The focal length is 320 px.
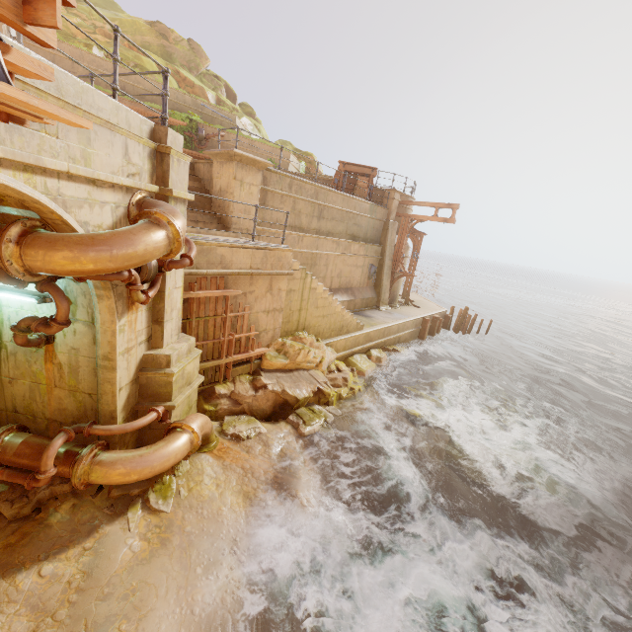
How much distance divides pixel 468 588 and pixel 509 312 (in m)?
43.5

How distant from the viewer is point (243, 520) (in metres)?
6.11

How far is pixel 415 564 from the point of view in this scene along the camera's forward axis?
642 centimetres

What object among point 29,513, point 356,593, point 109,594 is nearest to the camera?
point 109,594

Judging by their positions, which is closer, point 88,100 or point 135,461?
point 88,100

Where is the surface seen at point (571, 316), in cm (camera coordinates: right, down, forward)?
(3933, 8, 4869)

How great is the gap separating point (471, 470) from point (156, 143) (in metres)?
10.9

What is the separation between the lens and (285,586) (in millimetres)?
5434

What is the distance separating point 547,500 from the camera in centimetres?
855

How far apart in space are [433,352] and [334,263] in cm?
993

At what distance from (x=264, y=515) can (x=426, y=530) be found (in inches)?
147

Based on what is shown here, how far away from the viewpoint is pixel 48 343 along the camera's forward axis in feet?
17.1

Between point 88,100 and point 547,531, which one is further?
point 547,531

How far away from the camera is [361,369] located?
13.2 metres

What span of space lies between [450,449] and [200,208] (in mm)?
10976

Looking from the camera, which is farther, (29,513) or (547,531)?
(547,531)

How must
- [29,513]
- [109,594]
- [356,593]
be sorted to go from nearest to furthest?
1. [109,594]
2. [29,513]
3. [356,593]

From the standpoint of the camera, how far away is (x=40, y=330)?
14.8ft

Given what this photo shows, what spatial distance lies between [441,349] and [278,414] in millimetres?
16098

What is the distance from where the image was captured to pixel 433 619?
18.1ft

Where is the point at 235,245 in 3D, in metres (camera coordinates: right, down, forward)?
(-2.01, -1.76, 7.88)

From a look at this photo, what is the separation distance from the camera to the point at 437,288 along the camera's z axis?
55906mm

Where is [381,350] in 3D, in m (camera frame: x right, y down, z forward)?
(3.29, 1.71, 15.82)
